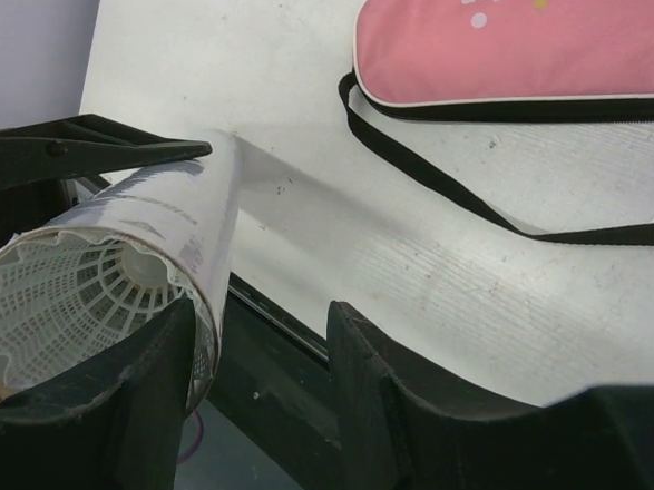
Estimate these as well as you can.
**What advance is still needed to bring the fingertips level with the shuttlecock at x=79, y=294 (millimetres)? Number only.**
14

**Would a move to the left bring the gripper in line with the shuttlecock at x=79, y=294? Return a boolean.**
True

